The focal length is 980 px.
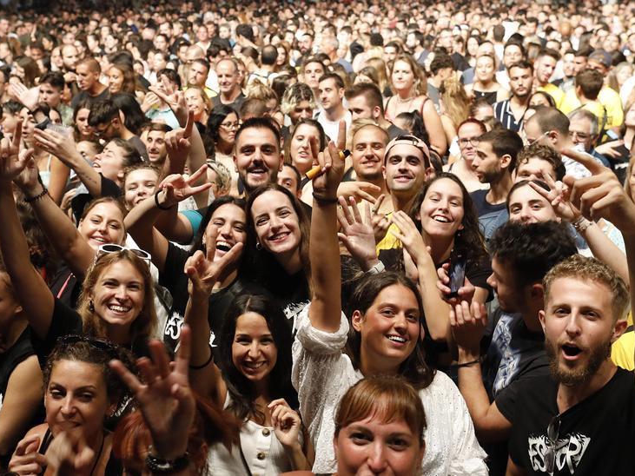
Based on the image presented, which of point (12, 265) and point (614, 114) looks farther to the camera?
point (614, 114)

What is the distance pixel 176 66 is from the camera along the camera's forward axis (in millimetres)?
13317

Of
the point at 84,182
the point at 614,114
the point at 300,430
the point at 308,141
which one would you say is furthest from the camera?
the point at 614,114

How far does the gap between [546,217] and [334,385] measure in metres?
1.62

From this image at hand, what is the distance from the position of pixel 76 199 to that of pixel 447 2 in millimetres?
20747

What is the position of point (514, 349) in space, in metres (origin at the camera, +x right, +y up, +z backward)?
(0.72, -0.41, -3.58)

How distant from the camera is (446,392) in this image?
3282 mm

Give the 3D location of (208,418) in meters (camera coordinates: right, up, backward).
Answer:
(-0.35, -0.57, -3.08)

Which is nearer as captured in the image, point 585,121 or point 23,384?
point 23,384

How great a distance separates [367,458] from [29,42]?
1583cm

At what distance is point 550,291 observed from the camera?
9.86 ft

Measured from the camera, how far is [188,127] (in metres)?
4.77

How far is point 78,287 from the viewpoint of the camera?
13.8 ft

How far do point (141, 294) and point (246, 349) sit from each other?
0.56m

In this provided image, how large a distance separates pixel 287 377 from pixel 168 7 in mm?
21614

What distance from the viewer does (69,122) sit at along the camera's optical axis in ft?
31.4

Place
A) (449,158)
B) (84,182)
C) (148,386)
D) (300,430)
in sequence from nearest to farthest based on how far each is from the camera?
1. (148,386)
2. (300,430)
3. (84,182)
4. (449,158)

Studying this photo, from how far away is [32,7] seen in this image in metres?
26.2

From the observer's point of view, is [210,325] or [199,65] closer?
[210,325]

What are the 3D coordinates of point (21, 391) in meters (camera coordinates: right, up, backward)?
(-1.06, -0.55, -3.48)

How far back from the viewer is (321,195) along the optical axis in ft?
11.0

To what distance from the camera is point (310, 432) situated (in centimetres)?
336

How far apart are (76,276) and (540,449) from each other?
2079 millimetres
